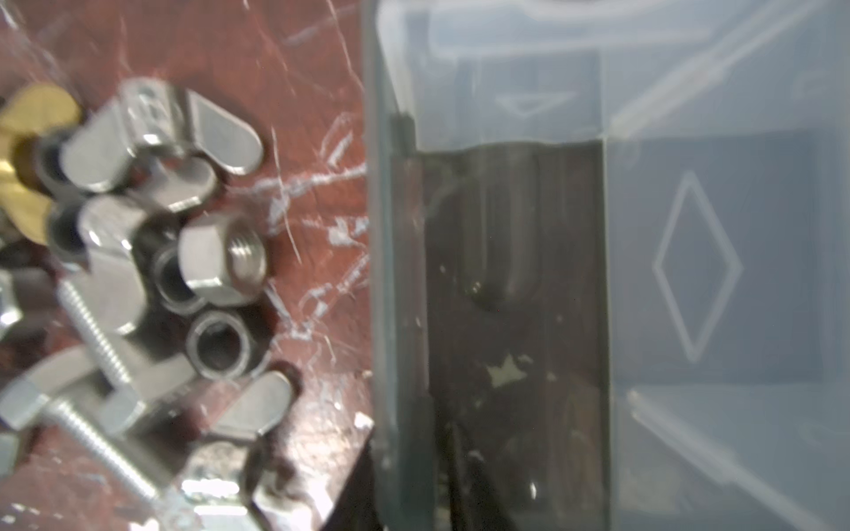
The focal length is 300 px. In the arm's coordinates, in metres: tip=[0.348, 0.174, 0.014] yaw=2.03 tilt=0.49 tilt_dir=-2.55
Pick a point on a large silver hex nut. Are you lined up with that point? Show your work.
Large silver hex nut: pixel (222, 260)
Where the gripper would land: (419, 429)
Gap right in the picture: about -0.053 m
Gap up in the picture: about 0.052 m
Picture right, in the arm's axes = (cos(yaw), sin(yaw)) = (cos(2.03), sin(2.03)) = (-0.443, 0.896)
Picture up, in the arm's axes = (-sin(yaw), cos(yaw)) = (-0.896, -0.443)
Move = gap right * picture right + gap up * picture up = -0.053 * (-0.443, 0.896) + 0.052 * (-0.896, -0.443) = (-0.023, -0.071) m
New position = tip + move = (0.348, 0.174) + (-0.023, -0.071) = (0.325, 0.103) m
Distance to move = sqrt((-0.023)^2 + (-0.071)^2) = 0.075 m
Lined up (within 0.02 m)? 0.075 >= 0.02, so no
